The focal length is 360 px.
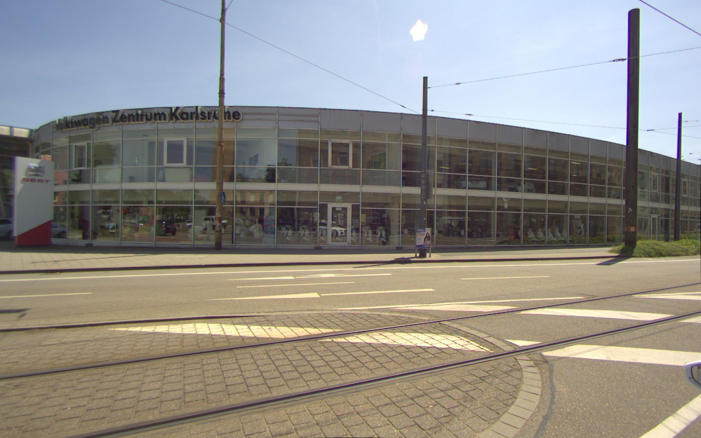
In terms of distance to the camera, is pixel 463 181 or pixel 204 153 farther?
pixel 204 153

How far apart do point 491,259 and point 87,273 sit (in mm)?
14571

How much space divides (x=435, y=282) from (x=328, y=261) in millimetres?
5980

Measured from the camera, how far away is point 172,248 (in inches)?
693

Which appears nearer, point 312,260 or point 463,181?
point 312,260

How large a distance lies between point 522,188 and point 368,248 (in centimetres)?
1124

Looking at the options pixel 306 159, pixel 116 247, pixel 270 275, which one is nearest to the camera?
pixel 270 275

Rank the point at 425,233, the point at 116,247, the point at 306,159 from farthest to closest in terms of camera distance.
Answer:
the point at 306,159
the point at 116,247
the point at 425,233

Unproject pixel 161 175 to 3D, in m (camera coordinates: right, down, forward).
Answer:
(-10.90, -2.51, 20.49)

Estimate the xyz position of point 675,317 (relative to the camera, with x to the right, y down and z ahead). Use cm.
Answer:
(518, 148, 578)

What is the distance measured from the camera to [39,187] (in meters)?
19.8

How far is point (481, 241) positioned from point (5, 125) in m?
31.8

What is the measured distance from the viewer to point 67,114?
2088 centimetres

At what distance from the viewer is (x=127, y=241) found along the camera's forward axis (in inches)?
765

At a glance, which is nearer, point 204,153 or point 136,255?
point 136,255

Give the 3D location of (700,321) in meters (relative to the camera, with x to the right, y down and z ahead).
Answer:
(5.38, 1.48, 5.56)

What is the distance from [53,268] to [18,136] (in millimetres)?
21343

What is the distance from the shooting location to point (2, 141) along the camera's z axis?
25984 mm

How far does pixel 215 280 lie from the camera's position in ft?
30.9

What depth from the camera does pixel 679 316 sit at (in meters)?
5.82

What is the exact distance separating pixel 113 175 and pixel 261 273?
14321 millimetres

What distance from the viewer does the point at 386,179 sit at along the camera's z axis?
19.5m

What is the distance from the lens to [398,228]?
19.5 m
